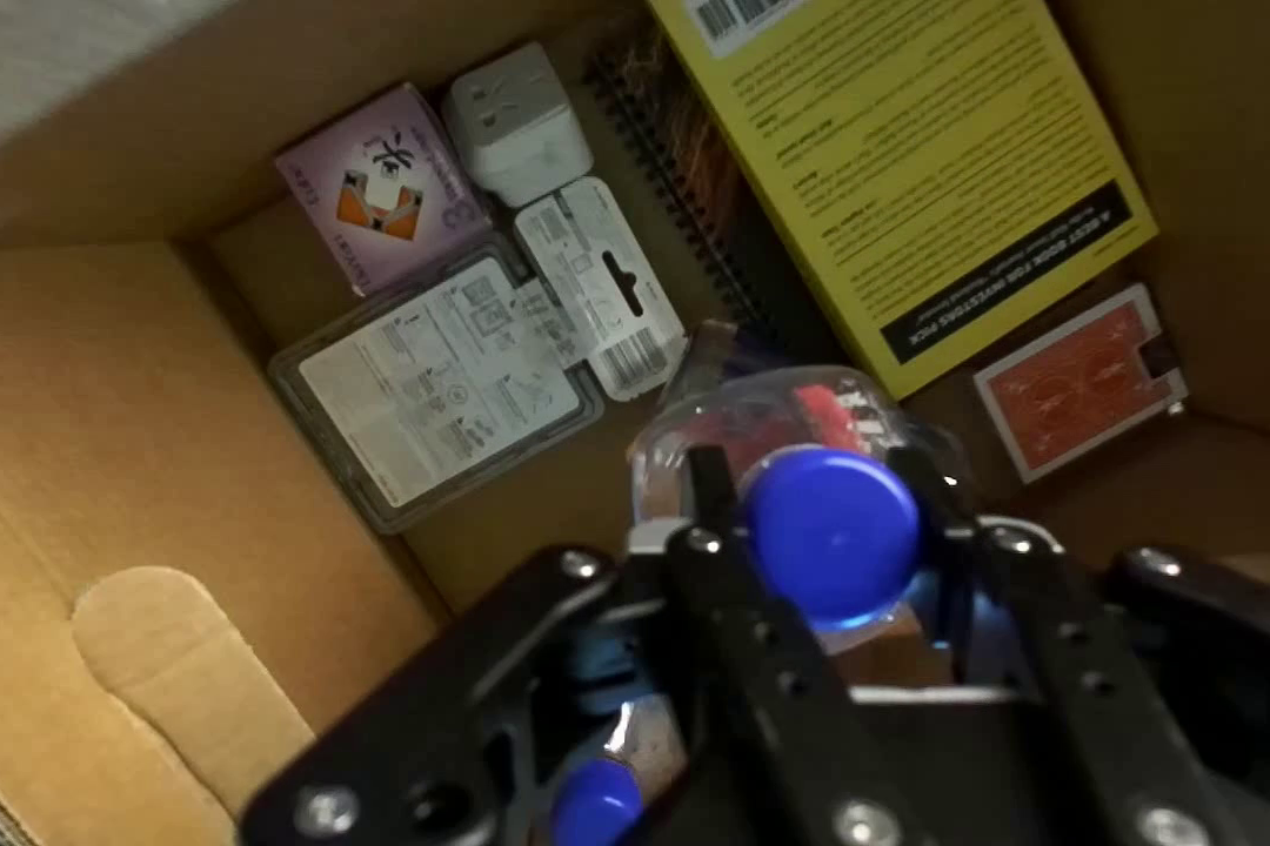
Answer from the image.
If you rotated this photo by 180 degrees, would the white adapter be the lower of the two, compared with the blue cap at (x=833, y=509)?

Yes

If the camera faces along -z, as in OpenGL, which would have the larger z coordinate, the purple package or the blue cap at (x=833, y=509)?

The blue cap

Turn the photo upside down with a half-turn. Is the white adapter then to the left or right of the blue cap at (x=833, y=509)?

Right

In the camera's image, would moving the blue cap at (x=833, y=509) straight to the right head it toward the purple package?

No

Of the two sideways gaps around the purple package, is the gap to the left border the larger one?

No

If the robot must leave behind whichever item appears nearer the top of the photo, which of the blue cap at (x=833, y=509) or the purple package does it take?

The blue cap

